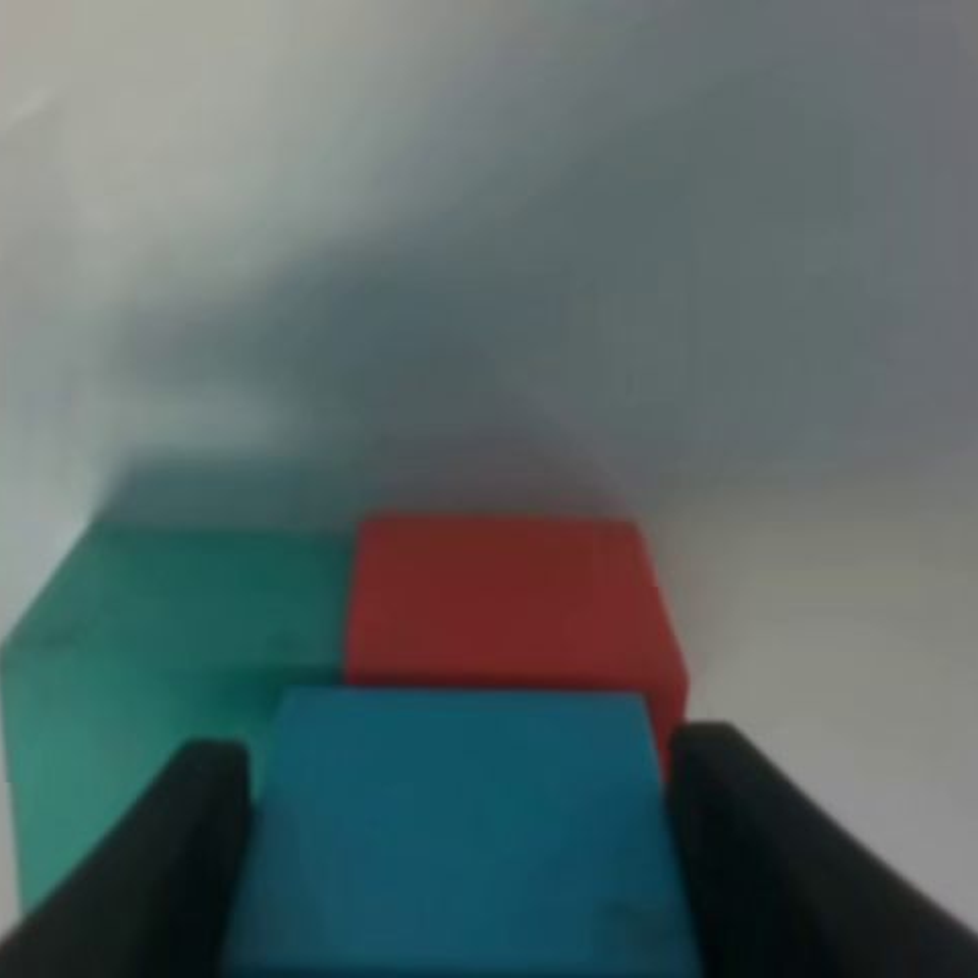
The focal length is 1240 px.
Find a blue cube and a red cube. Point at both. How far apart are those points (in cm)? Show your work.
Blue cube: pixel (457, 838), depth ≈ 12.0 cm
Red cube: pixel (504, 595), depth ≈ 15.7 cm
Gap across the image ≈ 2.2 cm
Depth gap = 15.7 - 12.0 = 3.7 cm
Distance = √(gap across the image² + depth gap²) = √(2.2² + 3.7²) = 4.3 cm
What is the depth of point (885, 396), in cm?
16.8
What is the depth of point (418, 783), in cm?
12.7
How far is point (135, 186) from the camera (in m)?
0.163
